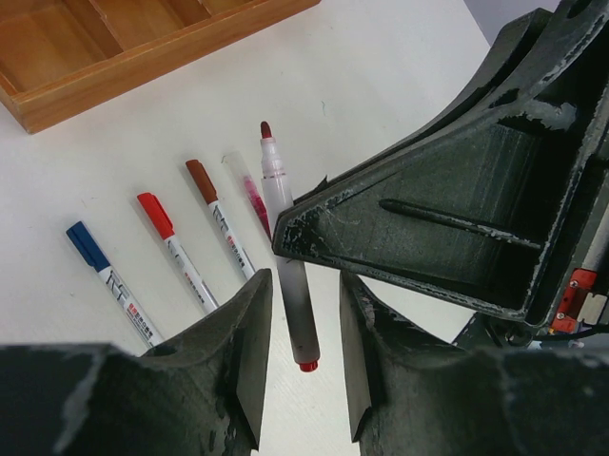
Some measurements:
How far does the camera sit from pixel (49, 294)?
Pixel (49, 294) appears at a camera distance of 26.6 centimetres.
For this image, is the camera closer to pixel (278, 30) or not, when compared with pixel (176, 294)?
no
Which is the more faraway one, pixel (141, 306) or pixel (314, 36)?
For pixel (141, 306) versus pixel (314, 36), the deeper object is pixel (314, 36).
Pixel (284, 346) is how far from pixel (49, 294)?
Measured in 3D, the distance from pixel (49, 294) to pixel (284, 346) is 19.1 centimetres.
